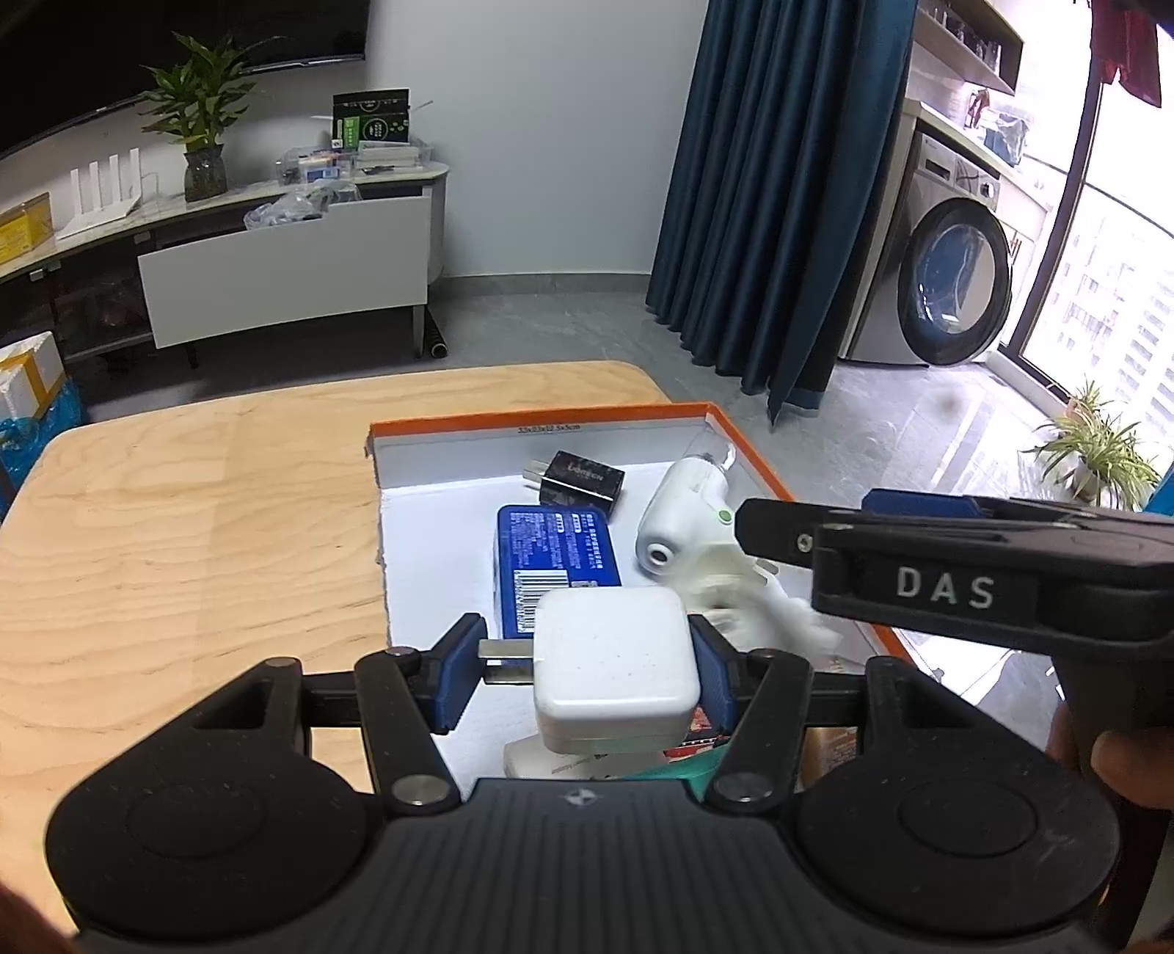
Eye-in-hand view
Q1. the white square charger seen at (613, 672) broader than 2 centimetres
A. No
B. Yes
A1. B

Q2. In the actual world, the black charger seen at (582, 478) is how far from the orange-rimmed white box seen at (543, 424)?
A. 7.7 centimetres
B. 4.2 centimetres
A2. B

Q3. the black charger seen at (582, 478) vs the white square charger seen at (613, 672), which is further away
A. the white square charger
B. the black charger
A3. B

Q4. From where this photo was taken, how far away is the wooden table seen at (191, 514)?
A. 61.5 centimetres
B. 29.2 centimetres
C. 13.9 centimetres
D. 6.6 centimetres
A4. B

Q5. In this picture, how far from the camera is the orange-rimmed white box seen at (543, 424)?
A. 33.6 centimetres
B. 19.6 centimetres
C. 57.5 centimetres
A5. A

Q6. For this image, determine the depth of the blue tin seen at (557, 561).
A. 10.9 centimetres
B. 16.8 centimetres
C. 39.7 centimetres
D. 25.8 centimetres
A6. D

